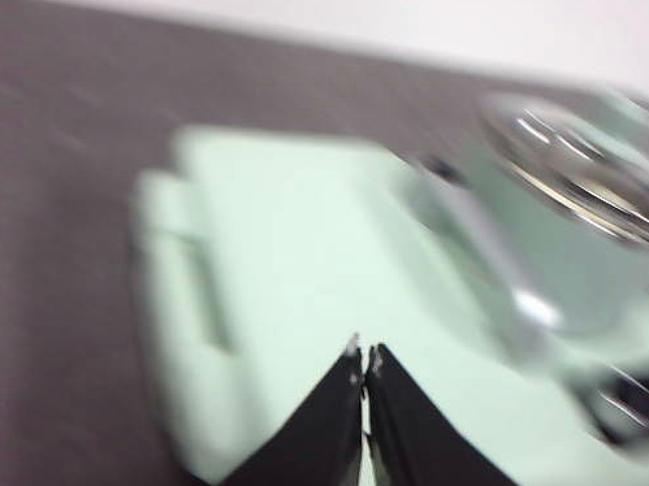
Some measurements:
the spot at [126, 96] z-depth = 557 mm
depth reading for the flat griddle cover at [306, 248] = 328 mm
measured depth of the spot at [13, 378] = 325 mm
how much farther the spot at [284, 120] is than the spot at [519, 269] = 300 mm
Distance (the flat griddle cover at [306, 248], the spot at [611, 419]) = 198 mm
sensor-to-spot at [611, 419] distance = 330 mm
